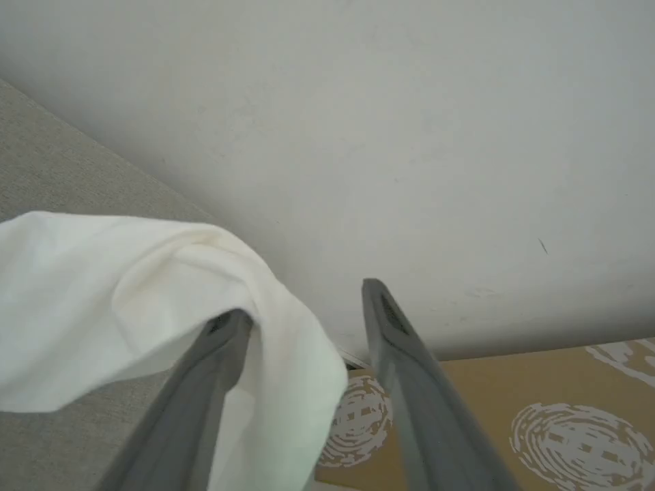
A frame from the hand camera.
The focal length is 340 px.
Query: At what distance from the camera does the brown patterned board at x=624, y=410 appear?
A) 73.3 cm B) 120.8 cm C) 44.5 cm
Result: C) 44.5 cm
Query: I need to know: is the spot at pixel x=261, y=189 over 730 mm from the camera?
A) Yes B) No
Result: B) No
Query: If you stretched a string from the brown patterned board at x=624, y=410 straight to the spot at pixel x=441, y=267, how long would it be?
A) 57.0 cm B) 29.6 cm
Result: B) 29.6 cm
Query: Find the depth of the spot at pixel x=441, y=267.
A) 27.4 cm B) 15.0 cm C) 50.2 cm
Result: C) 50.2 cm
